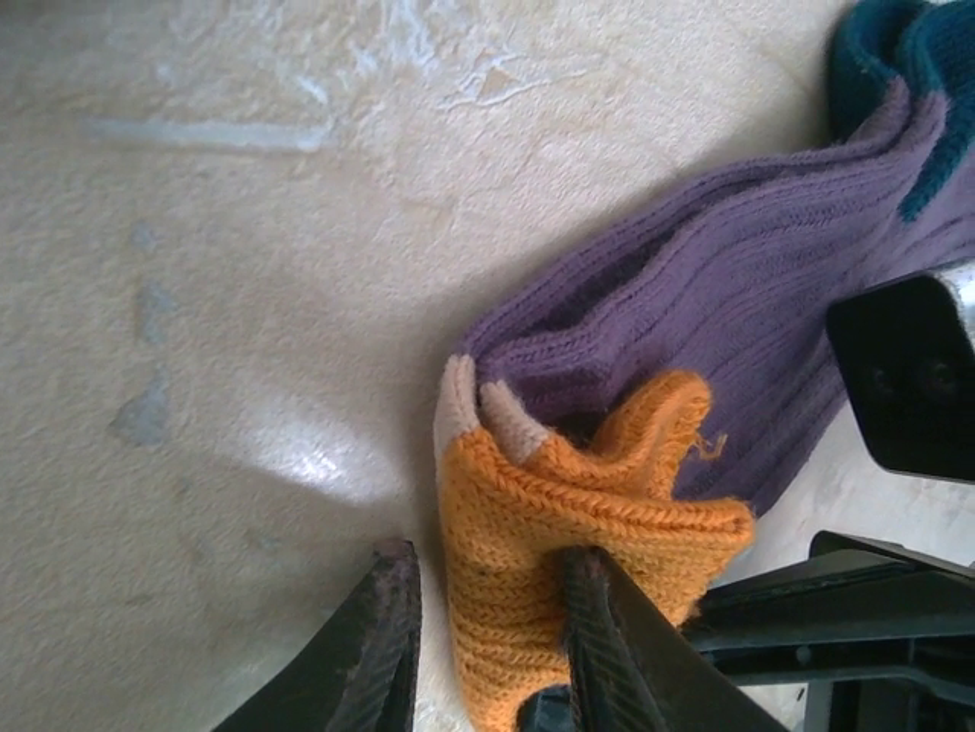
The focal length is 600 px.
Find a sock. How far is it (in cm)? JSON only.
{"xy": [509, 511], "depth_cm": 7.8}
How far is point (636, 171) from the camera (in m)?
0.105
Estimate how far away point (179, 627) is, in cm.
7.6
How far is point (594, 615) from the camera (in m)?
0.068
